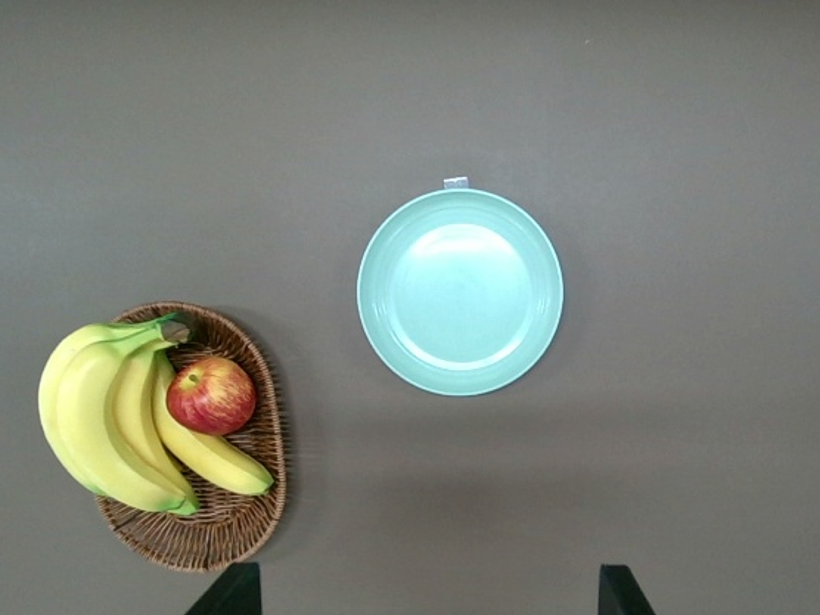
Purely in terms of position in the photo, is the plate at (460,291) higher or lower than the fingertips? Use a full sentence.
The plate at (460,291) is higher in the photo.
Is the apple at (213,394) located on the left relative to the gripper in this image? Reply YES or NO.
YES
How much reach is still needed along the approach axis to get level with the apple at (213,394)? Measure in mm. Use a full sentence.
Projected onto the approach axis, the distance from the fingertips to the apple at (213,394) comes to 362 mm.
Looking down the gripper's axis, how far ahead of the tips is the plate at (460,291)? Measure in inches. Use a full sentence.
Depth-wise, along the approach, the plate at (460,291) lies in front of the fingers by 16.1 in.
